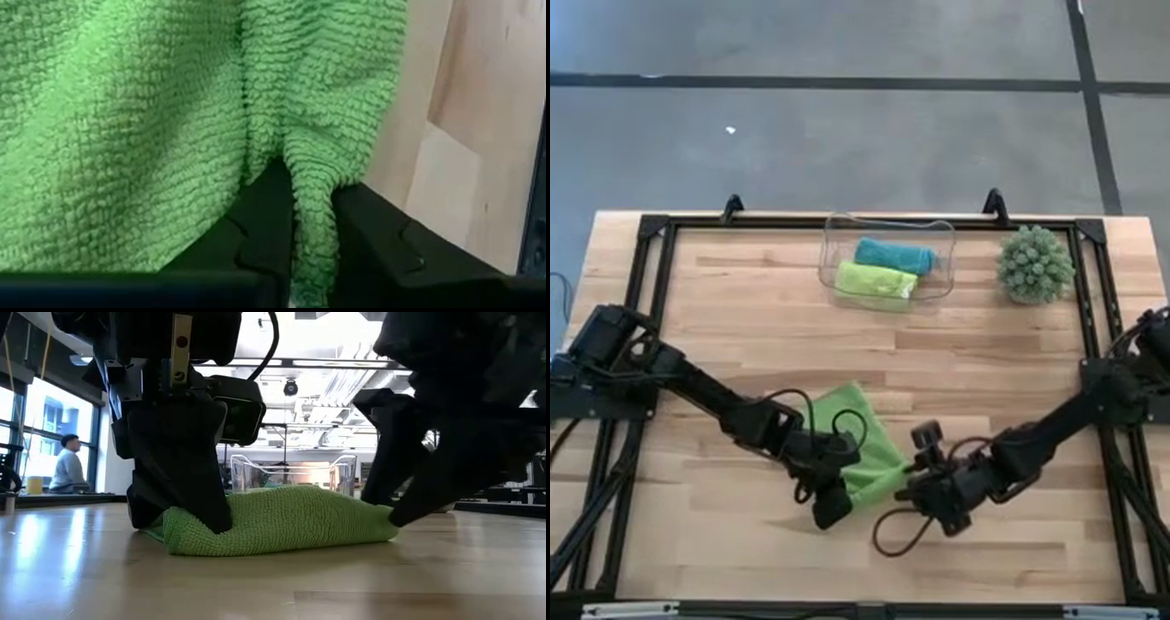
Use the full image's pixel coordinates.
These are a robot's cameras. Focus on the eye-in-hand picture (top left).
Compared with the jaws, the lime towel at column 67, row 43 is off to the left.
